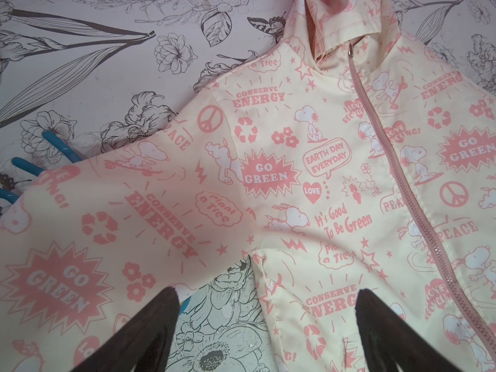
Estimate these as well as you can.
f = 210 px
the collar at [325, 24] side-to-side offset:
70 mm right.
sideways move to the sleeve at [128, 222]:
117 mm left.
the zipper at [471, 315] gripper-relative location:
241 mm right / 156 mm down / 91 mm forward.
gripper line to the collar at [325, 24], vertical (wrist cam):
136 mm up.
